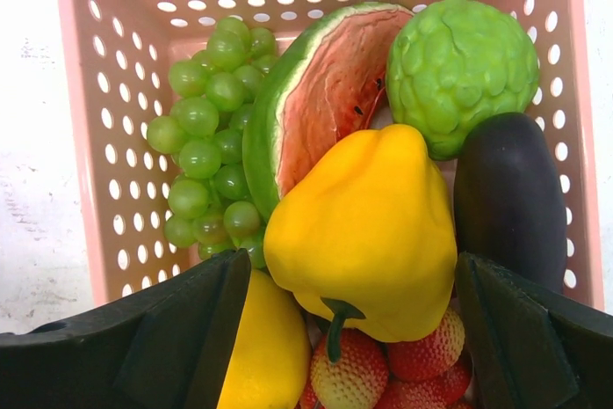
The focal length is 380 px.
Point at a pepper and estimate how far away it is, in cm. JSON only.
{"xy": [359, 244], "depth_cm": 12.4}
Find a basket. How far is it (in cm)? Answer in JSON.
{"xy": [126, 37], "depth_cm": 17.7}
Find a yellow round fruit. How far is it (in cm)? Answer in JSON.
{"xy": [271, 354], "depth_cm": 16.3}
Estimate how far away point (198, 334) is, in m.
0.102
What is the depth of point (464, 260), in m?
0.136
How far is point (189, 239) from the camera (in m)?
0.196
